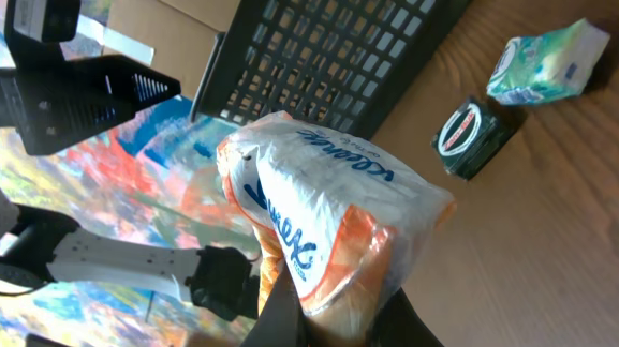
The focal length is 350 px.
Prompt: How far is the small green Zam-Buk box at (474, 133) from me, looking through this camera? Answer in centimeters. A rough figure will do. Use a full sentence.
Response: Seen from the camera, the small green Zam-Buk box at (474, 133) lies at a depth of 31 centimeters.

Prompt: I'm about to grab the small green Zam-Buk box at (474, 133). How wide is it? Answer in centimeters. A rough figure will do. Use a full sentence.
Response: The real width of the small green Zam-Buk box at (474, 133) is roughly 6 centimeters.

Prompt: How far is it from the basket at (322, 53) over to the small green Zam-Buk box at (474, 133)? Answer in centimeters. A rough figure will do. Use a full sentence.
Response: The actual distance between the basket at (322, 53) and the small green Zam-Buk box at (474, 133) is close to 26 centimeters.

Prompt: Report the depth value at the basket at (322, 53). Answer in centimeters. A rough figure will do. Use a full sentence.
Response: The range from the camera to the basket at (322, 53) is 49 centimeters.

